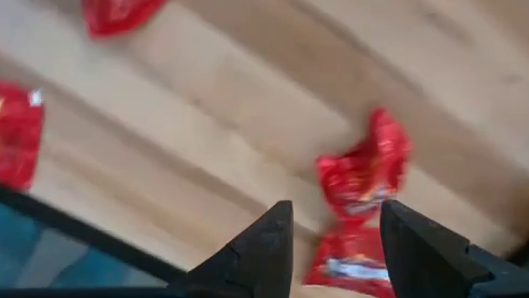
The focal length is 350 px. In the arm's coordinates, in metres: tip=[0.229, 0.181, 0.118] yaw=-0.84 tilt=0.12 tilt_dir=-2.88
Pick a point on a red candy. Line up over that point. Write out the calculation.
Red candy: at (361, 181)
Where the gripper would land: (337, 93)
Offset right in the picture ≈ 0.018 m
Offset up in the picture ≈ -0.051 m
Picture right, in the arm's axes = (cos(yaw), sin(yaw)) = (cos(-0.84), sin(-0.84)) = (0.667, -0.745)
Picture up, in the arm's axes = (-sin(yaw), cos(yaw)) = (0.745, 0.667)
Move = offset right · picture right + offset up · picture up = 0.018 · (0.667, -0.745) + (-0.051) · (0.745, 0.667) = (-0.026, -0.047) m
New position = tip + move = (0.229, 0.181) + (-0.026, -0.047) = (0.203, 0.134) m
Distance to move = √((-0.026)² + (-0.047)²) = 0.054 m
Already lined up (within 0.02 m)? 0.054 ≥ 0.02, so no
